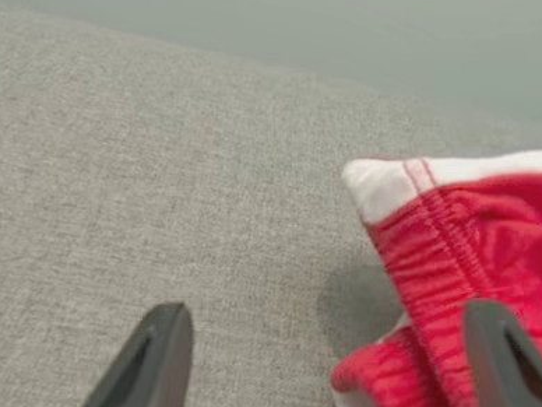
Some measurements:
**Question:** How far is the spot at [491, 178] from the spot at [524, 281] in cm?
**Answer:** 2.6 cm

**Question:** How far is the spot at [42, 334] from me, looking through this camera in cm?
**Answer:** 16.5 cm

**Question:** How much is the distance from the spot at [53, 286] to the spot at [140, 305] in cm?
**Answer:** 2.2 cm

**Question:** Relative to the camera, is the spot at [524, 281] farther off than the spot at [140, 305]?
**Answer:** No

